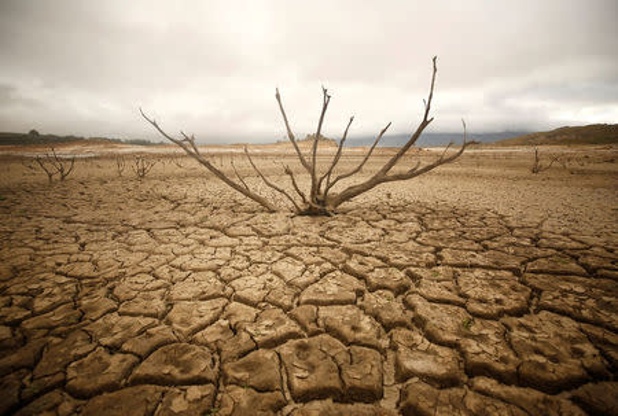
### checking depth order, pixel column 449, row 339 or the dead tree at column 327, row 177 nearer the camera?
pixel column 449, row 339

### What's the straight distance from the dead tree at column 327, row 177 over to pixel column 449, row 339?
76.5in

